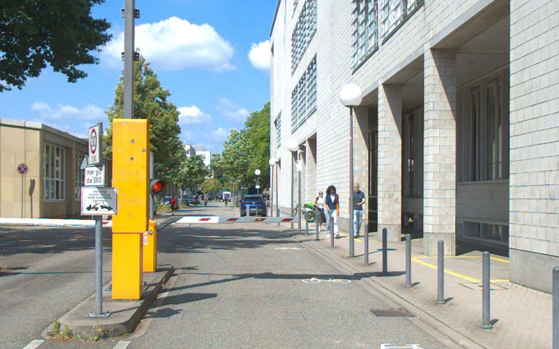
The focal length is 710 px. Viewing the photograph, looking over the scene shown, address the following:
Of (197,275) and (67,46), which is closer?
(197,275)

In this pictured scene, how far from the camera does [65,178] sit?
44728 millimetres

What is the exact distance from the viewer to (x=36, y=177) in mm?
37116

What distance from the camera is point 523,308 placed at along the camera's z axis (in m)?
9.36

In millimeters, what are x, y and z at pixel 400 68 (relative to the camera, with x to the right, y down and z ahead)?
(3404, -2825, 20144)

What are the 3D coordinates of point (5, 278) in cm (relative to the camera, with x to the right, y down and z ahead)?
(-491, 178, 1275)

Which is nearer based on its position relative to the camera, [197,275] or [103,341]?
[103,341]

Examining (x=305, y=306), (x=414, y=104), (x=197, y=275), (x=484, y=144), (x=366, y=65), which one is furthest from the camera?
(x=414, y=104)

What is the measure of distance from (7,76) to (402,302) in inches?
767

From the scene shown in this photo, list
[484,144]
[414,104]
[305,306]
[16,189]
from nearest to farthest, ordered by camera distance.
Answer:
[305,306] < [484,144] < [414,104] < [16,189]

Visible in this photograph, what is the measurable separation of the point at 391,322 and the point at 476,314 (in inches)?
45.0

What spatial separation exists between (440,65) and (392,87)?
537 centimetres

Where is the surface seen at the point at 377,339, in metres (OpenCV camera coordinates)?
(1.04, 1.67, 7.55)

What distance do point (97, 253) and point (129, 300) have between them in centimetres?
909

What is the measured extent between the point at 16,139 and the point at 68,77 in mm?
13469

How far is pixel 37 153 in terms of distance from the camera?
122 feet

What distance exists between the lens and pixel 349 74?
28647 mm

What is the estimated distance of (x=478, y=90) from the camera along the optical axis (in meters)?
22.7

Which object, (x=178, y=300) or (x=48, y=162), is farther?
(x=48, y=162)

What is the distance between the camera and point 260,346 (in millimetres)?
7140

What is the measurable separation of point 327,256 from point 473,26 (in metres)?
6.35

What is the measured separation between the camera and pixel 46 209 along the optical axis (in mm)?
39443

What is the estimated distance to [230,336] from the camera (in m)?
7.63
